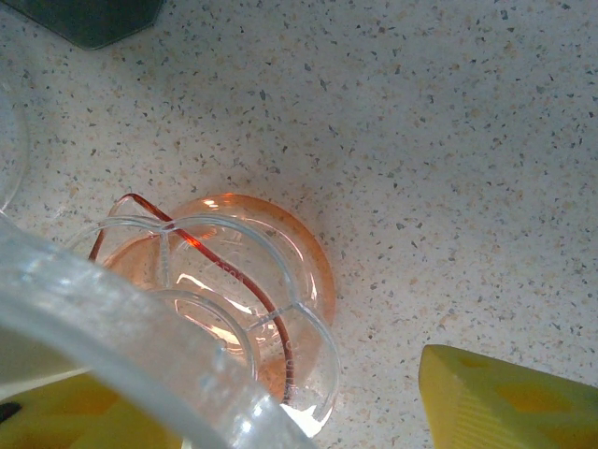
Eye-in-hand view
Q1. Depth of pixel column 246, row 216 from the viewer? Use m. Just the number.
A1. 0.192

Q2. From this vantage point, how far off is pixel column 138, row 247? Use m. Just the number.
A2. 0.194

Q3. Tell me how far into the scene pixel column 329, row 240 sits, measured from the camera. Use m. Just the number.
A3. 0.193

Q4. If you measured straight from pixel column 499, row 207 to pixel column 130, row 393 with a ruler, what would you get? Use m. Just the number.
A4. 0.182

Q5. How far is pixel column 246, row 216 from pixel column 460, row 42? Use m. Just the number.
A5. 0.138

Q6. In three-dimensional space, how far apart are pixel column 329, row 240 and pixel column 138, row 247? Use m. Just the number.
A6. 0.101

